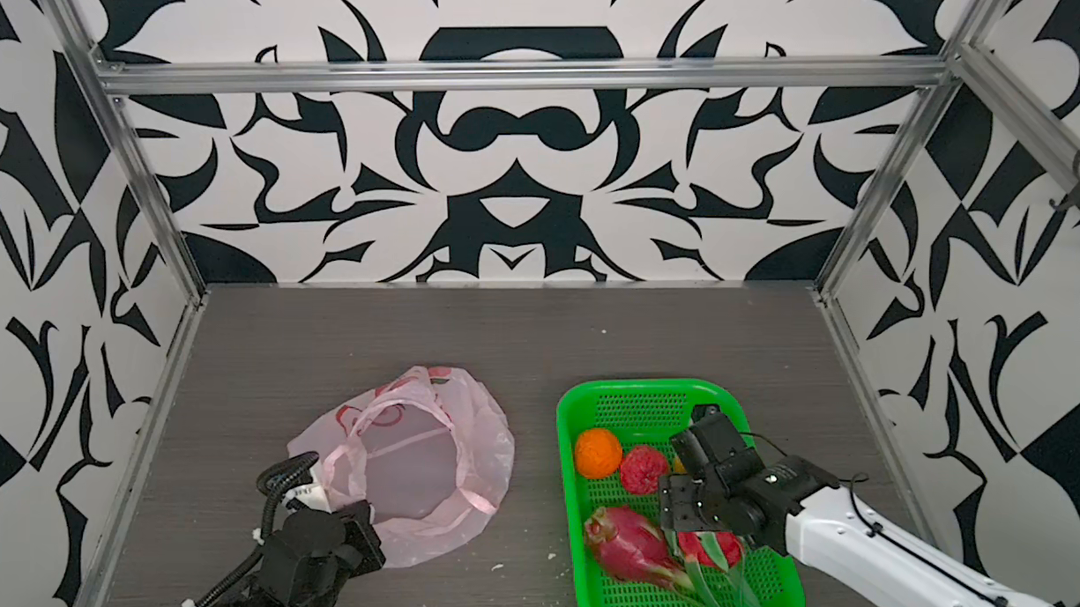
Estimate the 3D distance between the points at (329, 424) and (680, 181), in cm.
70.6
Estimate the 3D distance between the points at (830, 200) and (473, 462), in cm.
77.2
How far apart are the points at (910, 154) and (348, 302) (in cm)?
96.9
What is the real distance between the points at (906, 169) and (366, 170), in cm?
87.0
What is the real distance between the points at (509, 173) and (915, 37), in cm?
61.3
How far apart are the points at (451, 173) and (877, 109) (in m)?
0.67
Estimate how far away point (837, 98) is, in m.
1.01
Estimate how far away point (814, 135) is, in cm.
106.2
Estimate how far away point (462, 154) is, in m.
1.09
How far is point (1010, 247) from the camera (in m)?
0.86
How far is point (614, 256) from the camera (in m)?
1.25
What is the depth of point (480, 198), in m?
1.14
